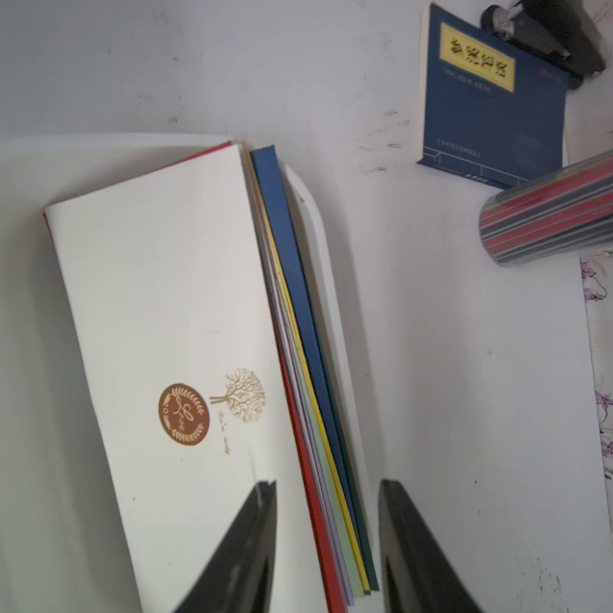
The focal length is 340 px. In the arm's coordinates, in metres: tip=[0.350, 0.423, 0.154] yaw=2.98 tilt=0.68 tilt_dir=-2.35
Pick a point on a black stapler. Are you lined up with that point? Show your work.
Black stapler: pixel (545, 26)
Where the gripper would land, going straight down: (256, 429)
Error right in the image ≈ 0.276 m
Error up in the image ≈ 0.315 m
Image right, in the arm's axes = (cos(yaw), sin(yaw)) = (cos(2.98), sin(2.98)) = (-0.987, 0.161)
Image up, in the arm's axes = (-sin(yaw), cos(yaw)) = (-0.161, -0.987)
Move = error right * image right + error up * image up = 0.276 * (-0.987, 0.161) + 0.315 * (-0.161, -0.987) = (-0.323, -0.266) m
New position = tip + move = (0.350, 0.423) + (-0.323, -0.266) = (0.027, 0.157) m
Length of the move = sqrt((-0.323)^2 + (-0.266)^2) = 0.418 m
Lined up (within 0.02 m)? 0.418 >= 0.02, so no
